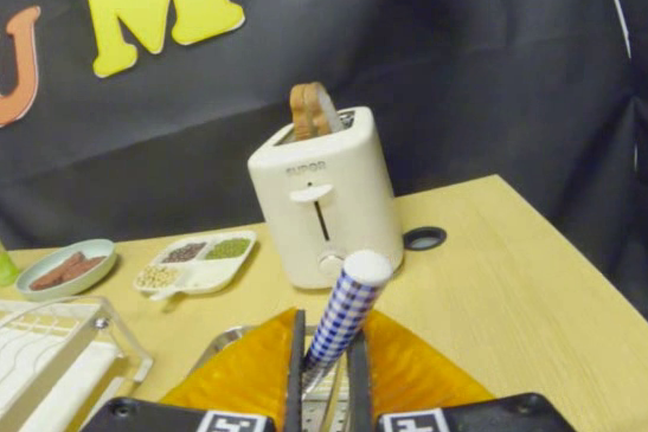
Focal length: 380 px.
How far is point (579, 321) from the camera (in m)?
0.220
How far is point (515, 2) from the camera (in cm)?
56.7
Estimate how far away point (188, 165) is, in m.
0.671
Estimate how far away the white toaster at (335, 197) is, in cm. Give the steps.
Real size: about 12.4 cm
Opposite edges: (264, 217), (390, 183)
Apparent size = sqrt((390 - 264)^2 + (217 - 183)^2) = 131 px
Depth = focal length * real size / apparent size = 380 * 12.4 / 131 = 36.0 cm
